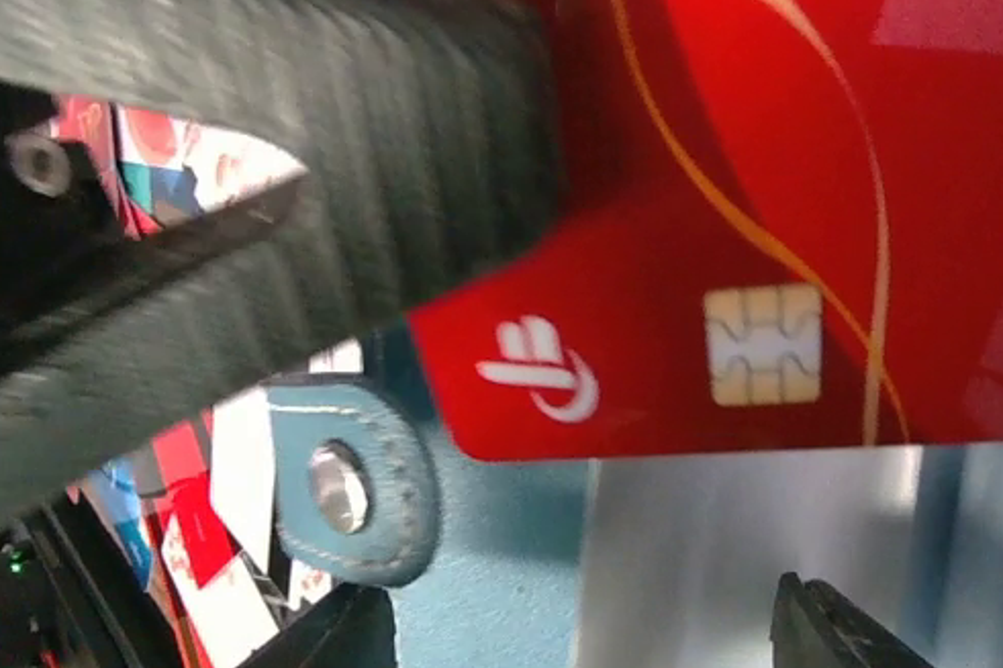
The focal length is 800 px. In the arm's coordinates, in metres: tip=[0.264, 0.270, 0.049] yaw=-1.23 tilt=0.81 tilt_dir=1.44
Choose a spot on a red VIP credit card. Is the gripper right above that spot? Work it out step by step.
Red VIP credit card: pixel (885, 88)
Where the gripper would land: (698, 571)
Offset right in the picture ≈ 0.041 m
Offset up in the picture ≈ 0.053 m
Picture right, in the arm's axes = (cos(yaw), sin(yaw)) = (cos(-1.23), sin(-1.23)) = (0.334, -0.942)
Picture up, in the arm's axes = (-sin(yaw), cos(yaw)) = (0.942, 0.334)
Move = offset right * picture right + offset up * picture up = 0.041 * (0.334, -0.942) + 0.053 * (0.942, 0.334) = (0.064, -0.021) m
New position = tip + move = (0.264, 0.270) + (0.064, -0.021) = (0.328, 0.249) m
Length of the move = sqrt(0.064^2 + (-0.021)^2) = 0.067 m
Lined up (within 0.02 m)? 0.067 >= 0.02, so no
